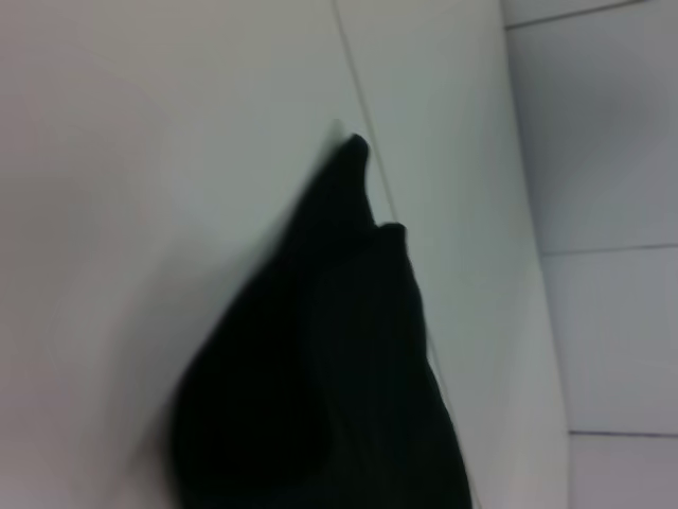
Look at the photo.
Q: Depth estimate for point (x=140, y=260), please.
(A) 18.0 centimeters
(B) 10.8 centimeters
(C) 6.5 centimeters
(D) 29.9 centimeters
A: (A) 18.0 centimeters
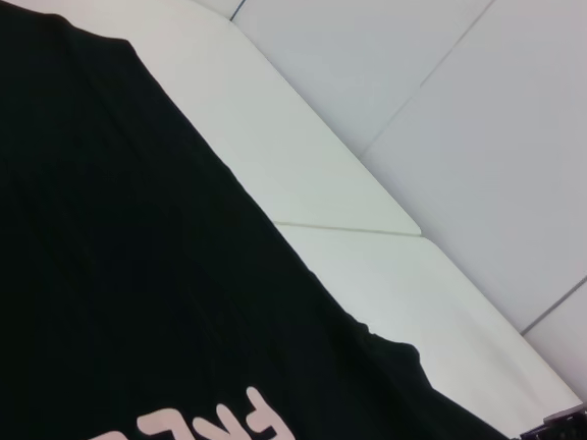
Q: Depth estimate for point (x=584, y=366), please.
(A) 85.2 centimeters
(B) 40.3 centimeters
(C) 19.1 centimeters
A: (A) 85.2 centimeters
